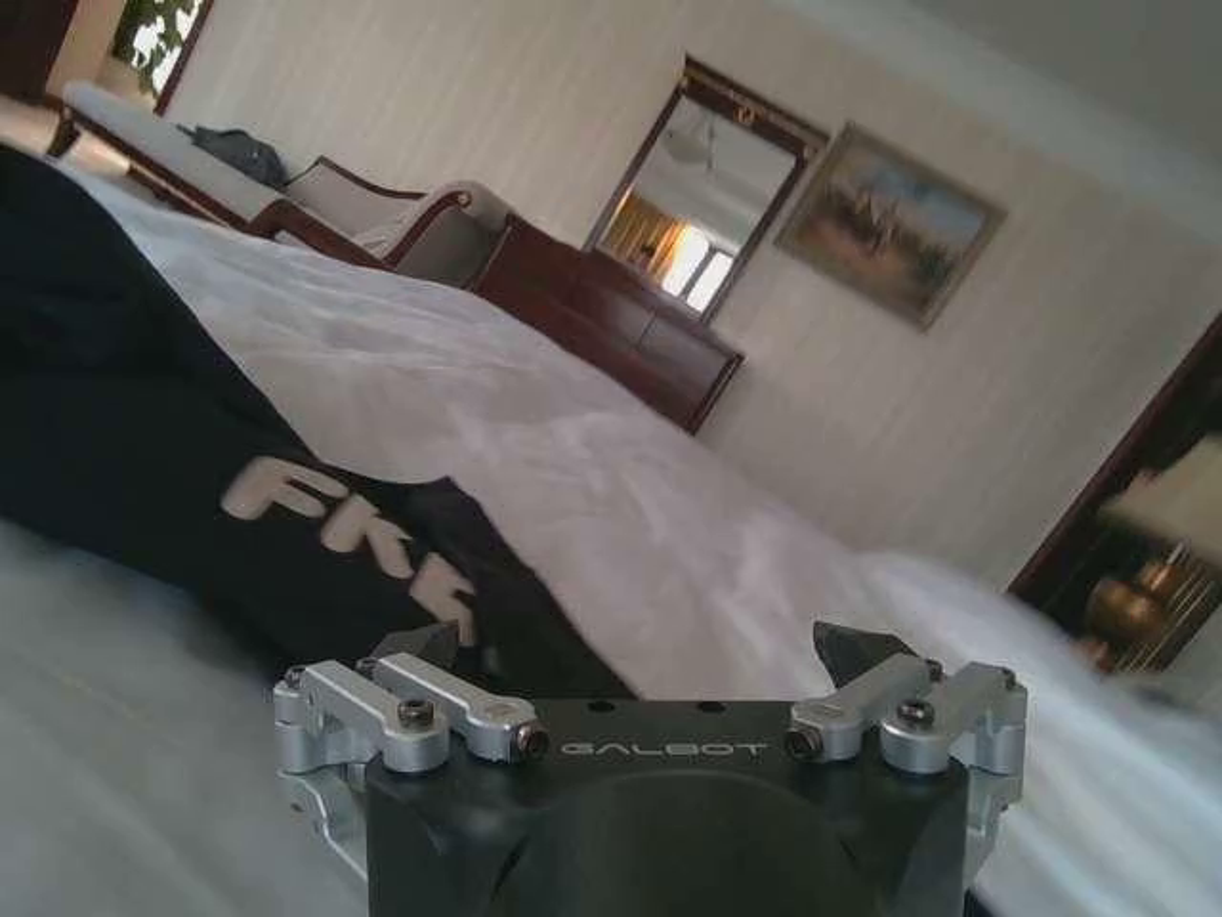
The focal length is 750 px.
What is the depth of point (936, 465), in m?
3.37
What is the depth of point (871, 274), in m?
3.33
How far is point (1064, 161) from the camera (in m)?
3.15
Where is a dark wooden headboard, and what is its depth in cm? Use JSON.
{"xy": [575, 295], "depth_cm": 312.3}
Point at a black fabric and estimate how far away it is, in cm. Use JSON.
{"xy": [134, 421], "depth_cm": 28.8}
